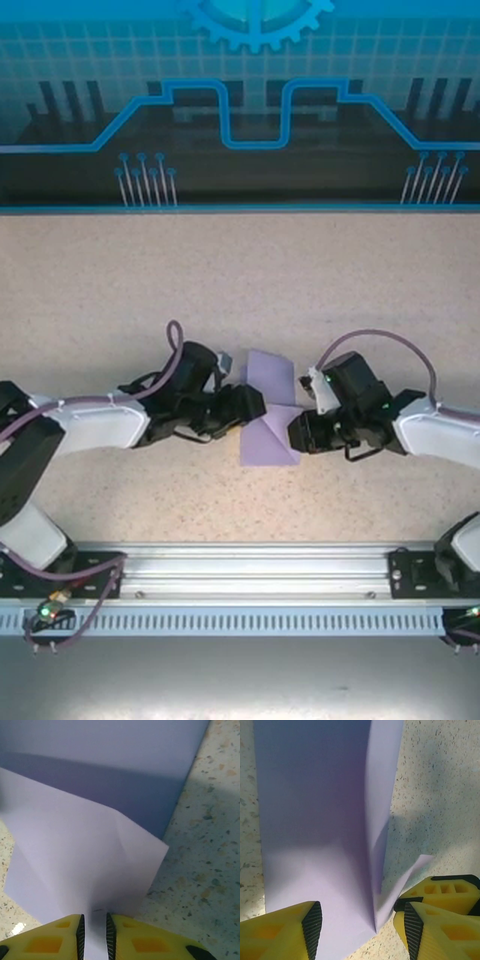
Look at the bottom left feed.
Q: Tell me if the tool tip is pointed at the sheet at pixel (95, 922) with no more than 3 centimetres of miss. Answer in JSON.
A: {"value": true}
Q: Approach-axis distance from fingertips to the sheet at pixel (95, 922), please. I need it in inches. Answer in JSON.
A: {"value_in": 0.7}
